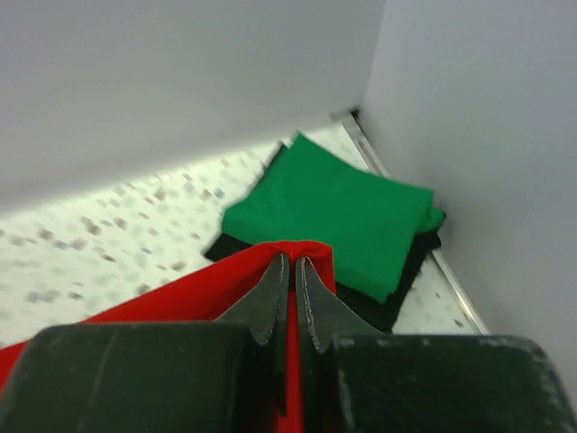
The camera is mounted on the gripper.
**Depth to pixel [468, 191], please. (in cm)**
Approximately 47 centimetres

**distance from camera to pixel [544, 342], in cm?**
Approximately 42 centimetres

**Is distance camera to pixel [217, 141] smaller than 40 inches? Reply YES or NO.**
YES

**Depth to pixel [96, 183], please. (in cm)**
Approximately 58 centimetres

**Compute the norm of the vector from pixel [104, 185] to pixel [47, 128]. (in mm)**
Approximately 118 millimetres

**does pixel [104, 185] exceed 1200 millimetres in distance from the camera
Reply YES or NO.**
NO

